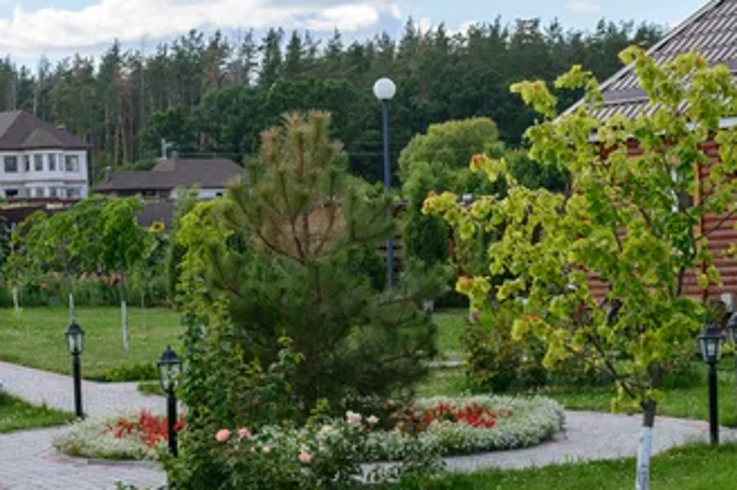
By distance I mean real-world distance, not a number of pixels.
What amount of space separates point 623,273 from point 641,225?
0.27 metres

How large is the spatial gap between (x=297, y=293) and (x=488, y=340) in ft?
16.8

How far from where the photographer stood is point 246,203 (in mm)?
14372

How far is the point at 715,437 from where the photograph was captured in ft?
45.0

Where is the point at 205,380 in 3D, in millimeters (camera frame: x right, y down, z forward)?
(-1280, 1068, 12515)

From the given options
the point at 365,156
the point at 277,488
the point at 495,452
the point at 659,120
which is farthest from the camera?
the point at 365,156

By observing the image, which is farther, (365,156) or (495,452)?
(365,156)

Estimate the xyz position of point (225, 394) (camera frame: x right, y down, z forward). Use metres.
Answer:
(-1.11, 1.16, 12.39)

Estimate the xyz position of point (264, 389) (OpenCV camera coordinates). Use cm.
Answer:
(-83, 116, 1274)

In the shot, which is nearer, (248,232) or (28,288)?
(248,232)

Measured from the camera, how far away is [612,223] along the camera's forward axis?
845 cm

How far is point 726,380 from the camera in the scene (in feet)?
61.4

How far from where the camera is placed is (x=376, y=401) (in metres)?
13.9

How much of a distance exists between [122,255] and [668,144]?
2088cm

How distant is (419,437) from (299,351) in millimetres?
1250

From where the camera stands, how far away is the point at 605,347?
9.11 metres

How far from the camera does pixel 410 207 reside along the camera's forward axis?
35.4 meters

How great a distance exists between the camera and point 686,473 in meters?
12.3

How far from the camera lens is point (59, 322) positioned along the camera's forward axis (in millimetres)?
34017

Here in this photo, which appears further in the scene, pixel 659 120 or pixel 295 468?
pixel 295 468

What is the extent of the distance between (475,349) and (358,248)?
436 centimetres

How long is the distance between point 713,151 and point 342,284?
33.3 ft

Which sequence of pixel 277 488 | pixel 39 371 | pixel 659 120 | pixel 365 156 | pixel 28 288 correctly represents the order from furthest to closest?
pixel 365 156 → pixel 28 288 → pixel 39 371 → pixel 277 488 → pixel 659 120
